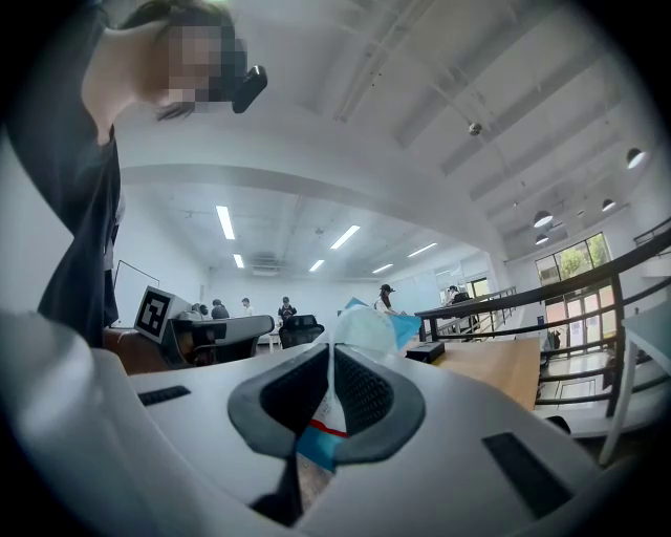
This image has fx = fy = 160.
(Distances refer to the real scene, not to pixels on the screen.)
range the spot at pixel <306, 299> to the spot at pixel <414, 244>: 5.21 m
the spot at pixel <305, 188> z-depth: 1.33 m
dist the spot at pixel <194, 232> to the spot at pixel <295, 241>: 3.08 m
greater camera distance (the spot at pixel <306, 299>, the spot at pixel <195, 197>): the spot at pixel <306, 299>
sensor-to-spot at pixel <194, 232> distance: 3.57 m
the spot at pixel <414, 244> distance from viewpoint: 6.24 m
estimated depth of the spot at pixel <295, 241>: 5.10 m
